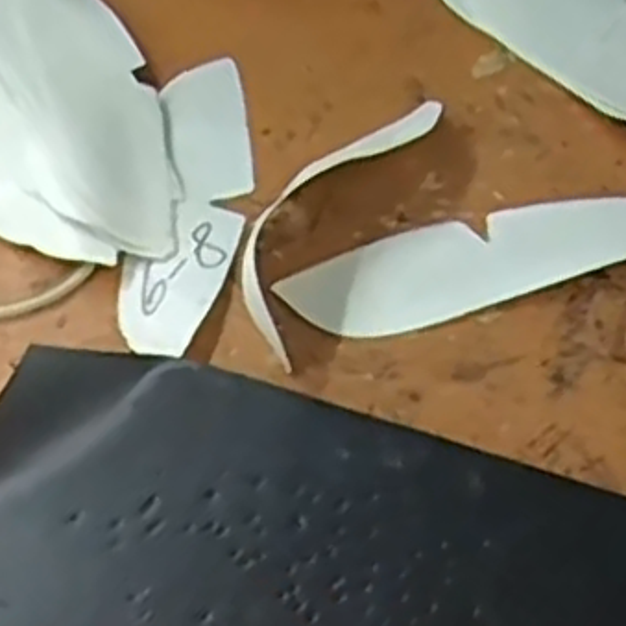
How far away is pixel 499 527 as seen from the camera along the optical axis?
0.422 meters

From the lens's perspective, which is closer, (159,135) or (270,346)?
(270,346)

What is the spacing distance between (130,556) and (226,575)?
0.039m

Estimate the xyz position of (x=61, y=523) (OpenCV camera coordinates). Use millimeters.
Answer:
(-98, 83, 437)

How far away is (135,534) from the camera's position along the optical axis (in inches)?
17.07

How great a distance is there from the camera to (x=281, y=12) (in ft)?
2.147

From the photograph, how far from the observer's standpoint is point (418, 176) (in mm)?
563

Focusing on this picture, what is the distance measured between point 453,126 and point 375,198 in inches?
2.63

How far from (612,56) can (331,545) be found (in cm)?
31.6

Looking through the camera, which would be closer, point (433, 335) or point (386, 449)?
point (386, 449)

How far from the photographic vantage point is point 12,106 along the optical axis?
1.882 feet

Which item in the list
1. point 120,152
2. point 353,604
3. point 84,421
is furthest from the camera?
point 120,152

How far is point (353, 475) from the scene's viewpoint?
1.448ft

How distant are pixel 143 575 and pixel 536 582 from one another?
0.491 ft

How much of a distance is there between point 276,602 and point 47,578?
0.289 ft

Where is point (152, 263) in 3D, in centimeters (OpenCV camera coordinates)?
(-7.5, -2.3, 53.1)

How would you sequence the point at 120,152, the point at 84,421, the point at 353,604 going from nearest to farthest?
the point at 353,604, the point at 84,421, the point at 120,152

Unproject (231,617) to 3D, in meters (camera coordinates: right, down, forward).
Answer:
(-0.030, 0.113, 0.408)

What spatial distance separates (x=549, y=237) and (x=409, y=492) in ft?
0.540

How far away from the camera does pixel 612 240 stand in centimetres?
52.7

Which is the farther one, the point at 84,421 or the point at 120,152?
the point at 120,152

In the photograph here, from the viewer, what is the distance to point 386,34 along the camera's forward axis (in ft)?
2.081

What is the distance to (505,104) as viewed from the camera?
0.591 m
